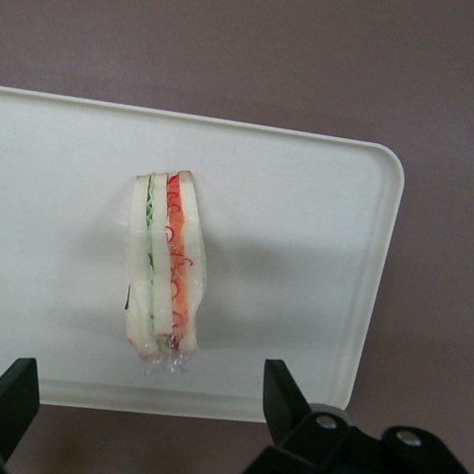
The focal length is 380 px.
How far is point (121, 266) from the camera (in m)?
0.33
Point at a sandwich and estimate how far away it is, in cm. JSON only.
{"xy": [166, 273], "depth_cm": 25.7}
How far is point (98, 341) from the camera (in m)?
0.34
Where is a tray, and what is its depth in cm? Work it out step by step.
Pixel: (23, 197)
Edge pixels: (131, 411), (176, 112)
Apparent size = sqrt((176 - 131)^2 + (411 - 112)^2) = 302 px
Real size: about 26.9 cm
Distance from the camera = focal length * real size / apparent size = 380 * 26.9 / 302 = 33.8 cm
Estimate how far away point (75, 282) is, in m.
0.33
